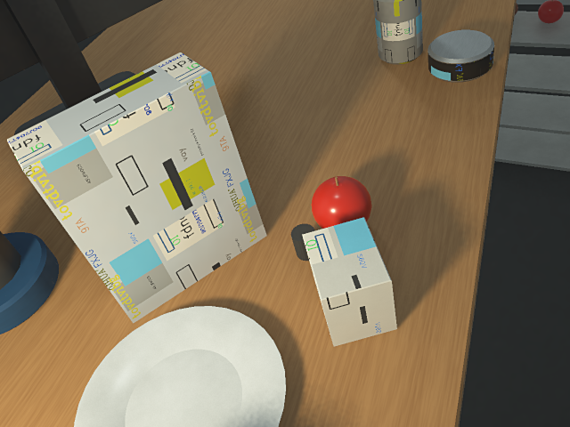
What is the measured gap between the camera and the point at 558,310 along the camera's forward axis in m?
1.452

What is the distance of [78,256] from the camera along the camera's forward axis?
0.620 m

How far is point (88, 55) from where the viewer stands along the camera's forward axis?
102.9cm

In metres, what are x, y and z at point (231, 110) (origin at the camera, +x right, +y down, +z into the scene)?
(-0.079, -0.151, 0.777)

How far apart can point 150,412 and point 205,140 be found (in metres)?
0.240

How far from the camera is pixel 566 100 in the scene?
181.6 cm

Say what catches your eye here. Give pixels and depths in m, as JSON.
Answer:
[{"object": "can", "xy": [460, 56], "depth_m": 0.687}, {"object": "box", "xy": [146, 182], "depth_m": 0.457}]

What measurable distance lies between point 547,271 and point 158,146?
1423 millimetres

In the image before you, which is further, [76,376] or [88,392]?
[76,376]

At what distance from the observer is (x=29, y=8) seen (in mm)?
692

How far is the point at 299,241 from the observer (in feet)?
1.713

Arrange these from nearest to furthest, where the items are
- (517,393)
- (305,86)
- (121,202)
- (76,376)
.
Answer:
(121,202) < (76,376) < (305,86) < (517,393)

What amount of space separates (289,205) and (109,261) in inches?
8.46

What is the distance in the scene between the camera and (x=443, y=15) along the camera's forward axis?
2.778 ft

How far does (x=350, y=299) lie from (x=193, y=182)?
0.179 metres

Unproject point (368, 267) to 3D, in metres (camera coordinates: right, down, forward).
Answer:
(0.068, 0.044, 0.430)

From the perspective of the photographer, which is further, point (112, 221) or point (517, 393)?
point (517, 393)

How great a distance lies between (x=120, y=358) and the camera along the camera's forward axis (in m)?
0.488
